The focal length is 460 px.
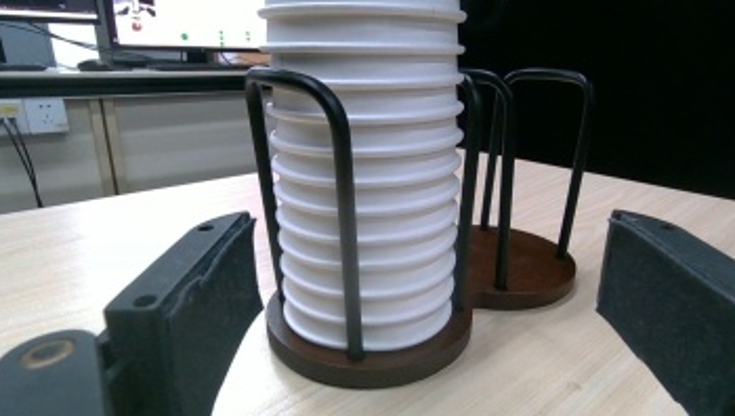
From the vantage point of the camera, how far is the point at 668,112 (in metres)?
0.670

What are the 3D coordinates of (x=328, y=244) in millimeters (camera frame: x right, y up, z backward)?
(-16, -15, -188)

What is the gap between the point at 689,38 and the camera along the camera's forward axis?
637 mm

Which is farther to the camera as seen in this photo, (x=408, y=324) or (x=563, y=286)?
(x=563, y=286)

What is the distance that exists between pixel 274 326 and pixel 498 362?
109 millimetres

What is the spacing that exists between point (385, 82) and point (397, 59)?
0.034ft

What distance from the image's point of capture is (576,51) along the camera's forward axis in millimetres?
790

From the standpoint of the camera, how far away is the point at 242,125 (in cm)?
158.9

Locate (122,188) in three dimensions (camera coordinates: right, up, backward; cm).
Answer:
(-74.3, 6.1, -140.8)

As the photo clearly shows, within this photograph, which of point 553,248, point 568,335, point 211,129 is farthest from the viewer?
point 211,129

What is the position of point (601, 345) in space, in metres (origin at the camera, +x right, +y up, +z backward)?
(0.118, -0.069, -0.224)

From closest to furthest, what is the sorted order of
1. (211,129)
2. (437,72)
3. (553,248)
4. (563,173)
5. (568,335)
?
1. (437,72)
2. (568,335)
3. (553,248)
4. (563,173)
5. (211,129)

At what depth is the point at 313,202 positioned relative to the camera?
0.608 ft

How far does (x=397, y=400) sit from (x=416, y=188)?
0.293ft

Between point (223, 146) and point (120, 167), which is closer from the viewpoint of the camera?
point (120, 167)

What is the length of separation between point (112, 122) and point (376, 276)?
55.28 inches

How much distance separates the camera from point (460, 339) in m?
0.213

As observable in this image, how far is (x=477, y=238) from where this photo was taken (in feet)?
1.078

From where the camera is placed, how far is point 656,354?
7.8cm

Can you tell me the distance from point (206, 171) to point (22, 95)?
1.902 feet

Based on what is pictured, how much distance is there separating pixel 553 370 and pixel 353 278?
0.106 m

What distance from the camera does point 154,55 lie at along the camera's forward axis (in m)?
1.748

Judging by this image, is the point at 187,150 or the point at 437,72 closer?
the point at 437,72
